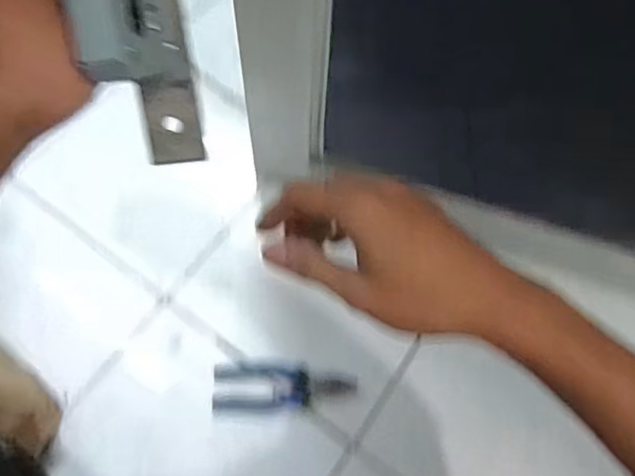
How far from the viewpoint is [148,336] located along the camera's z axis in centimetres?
79.1

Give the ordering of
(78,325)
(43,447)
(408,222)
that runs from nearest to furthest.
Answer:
1. (408,222)
2. (43,447)
3. (78,325)

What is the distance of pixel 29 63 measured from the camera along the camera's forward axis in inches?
6.33

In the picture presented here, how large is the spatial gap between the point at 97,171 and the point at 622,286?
748mm

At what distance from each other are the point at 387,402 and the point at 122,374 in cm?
32.7

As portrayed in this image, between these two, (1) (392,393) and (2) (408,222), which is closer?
(2) (408,222)

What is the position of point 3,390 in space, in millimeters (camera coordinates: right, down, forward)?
(-316, 150, 639)

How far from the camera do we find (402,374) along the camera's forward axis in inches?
30.61

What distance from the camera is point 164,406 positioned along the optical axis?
75.7cm

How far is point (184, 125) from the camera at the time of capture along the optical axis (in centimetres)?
21.4

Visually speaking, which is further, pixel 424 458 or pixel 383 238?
pixel 424 458

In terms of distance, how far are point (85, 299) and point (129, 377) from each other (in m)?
0.124

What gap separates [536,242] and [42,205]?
2.249 ft

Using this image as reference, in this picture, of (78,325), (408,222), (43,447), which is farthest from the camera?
(78,325)

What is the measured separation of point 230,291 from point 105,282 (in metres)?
0.166

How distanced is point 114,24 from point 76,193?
0.764 m

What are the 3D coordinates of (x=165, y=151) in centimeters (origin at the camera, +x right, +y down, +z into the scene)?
(-5.5, -3.2, 21.7)

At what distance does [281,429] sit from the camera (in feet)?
2.475

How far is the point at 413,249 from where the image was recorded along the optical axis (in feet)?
1.099

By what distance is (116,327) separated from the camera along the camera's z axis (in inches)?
31.32

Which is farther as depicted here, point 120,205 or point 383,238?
point 120,205

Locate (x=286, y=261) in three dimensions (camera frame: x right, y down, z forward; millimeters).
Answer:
(-19, 13, 374)

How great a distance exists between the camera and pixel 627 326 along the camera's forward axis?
2.634 ft
